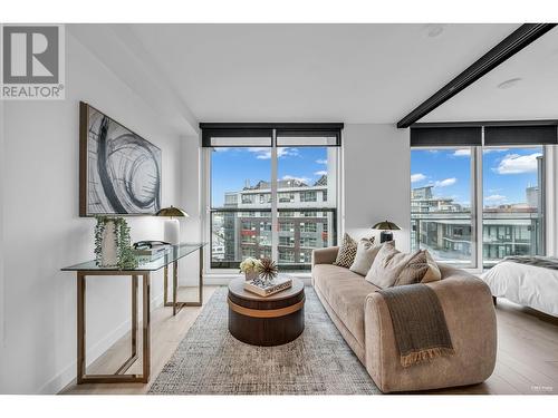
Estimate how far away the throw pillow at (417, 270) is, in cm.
201.8
